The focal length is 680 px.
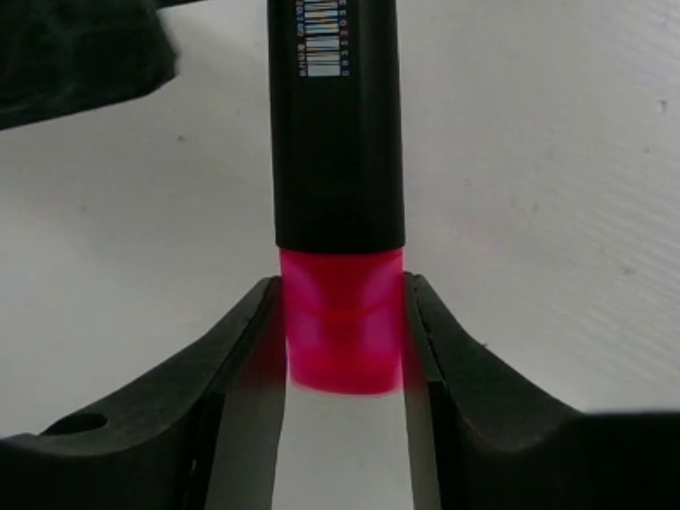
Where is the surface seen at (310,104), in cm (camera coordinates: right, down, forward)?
(-0.6, -2.9, 12.9)

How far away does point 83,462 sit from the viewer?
44 millimetres

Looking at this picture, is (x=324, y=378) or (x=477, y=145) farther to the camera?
(x=477, y=145)

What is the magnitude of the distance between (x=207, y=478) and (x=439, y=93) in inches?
6.95

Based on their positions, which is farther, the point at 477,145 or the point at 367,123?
the point at 477,145

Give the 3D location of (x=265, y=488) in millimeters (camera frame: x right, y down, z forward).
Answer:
(-12, 37, 113)

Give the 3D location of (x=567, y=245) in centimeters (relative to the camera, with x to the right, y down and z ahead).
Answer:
(7.3, -0.3, 21.6)

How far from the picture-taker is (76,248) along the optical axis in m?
0.29

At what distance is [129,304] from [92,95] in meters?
0.20

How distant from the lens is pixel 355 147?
0.13m

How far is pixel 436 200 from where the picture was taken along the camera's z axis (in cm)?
22.9

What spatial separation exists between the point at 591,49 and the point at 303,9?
11.9cm

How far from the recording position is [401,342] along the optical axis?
0.457 feet

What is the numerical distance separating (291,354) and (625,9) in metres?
0.15

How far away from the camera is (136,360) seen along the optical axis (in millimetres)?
284

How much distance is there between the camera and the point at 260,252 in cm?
25.7

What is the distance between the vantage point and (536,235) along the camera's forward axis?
219 mm

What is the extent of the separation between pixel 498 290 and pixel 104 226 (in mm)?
161

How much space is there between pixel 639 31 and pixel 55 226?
0.24m

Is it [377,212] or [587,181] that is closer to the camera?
[377,212]

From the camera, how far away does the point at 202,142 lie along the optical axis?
26.0 cm

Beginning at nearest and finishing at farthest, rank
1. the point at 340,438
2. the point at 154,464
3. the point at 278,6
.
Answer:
1. the point at 154,464
2. the point at 278,6
3. the point at 340,438

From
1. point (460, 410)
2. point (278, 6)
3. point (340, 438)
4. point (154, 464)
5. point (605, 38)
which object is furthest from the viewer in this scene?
point (340, 438)
